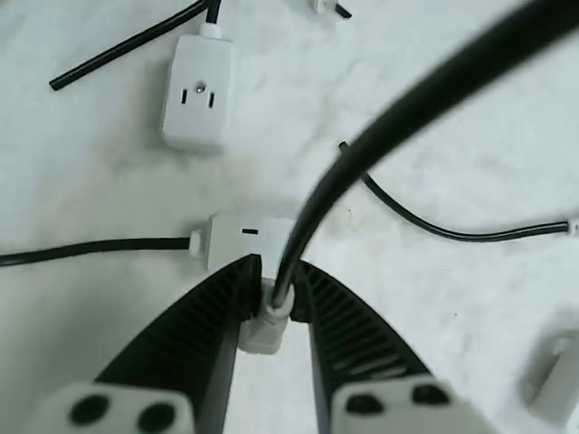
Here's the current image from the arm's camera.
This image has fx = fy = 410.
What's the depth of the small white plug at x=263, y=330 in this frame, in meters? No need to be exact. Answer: ~0.13 m
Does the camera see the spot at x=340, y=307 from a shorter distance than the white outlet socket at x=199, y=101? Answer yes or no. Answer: yes
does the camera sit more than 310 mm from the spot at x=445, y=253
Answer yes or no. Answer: no
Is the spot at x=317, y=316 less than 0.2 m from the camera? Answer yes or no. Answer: yes
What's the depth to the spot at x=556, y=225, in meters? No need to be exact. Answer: ~0.20 m
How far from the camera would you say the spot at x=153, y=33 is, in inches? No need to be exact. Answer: ~8 in
